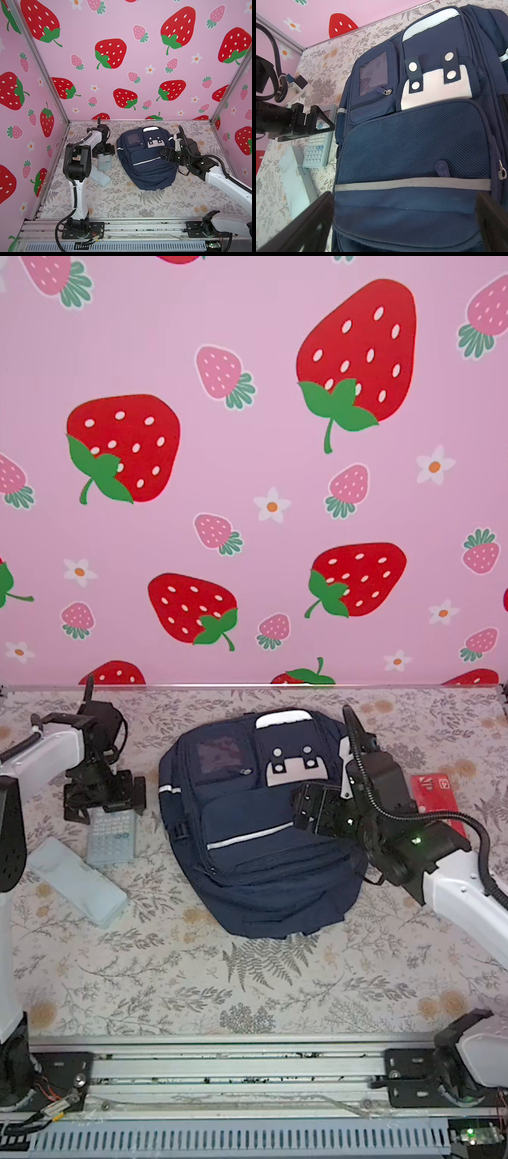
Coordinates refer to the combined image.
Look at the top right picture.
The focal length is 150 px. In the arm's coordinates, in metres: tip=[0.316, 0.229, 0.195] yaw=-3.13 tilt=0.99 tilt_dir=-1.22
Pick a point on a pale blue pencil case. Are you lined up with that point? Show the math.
Pale blue pencil case: at (295, 176)
Where the gripper would land if it went straight down: (439, 196)
Offset right in the image ≈ -0.390 m
Offset up in the image ≈ 0.038 m
Image right, in the arm's axes = (cos(yaw), sin(yaw)) = (cos(-3.13), sin(-3.13)) = (-1.000, -0.012)
Image up, in the arm's axes = (-sin(yaw), cos(yaw)) = (0.012, -1.000)
Move = offset right × image right + offset up × image up = -0.390 × (-1.000, -0.012) + 0.038 × (0.012, -1.000) = (0.390, -0.033) m
Target = tip + move = (0.316, 0.229) + (0.390, -0.033) = (0.706, 0.196) m
Length of the move = √(0.390² + (-0.033)²) = 0.391 m
Lined up (within 0.02 m)? 0.391 ≥ 0.02, so no
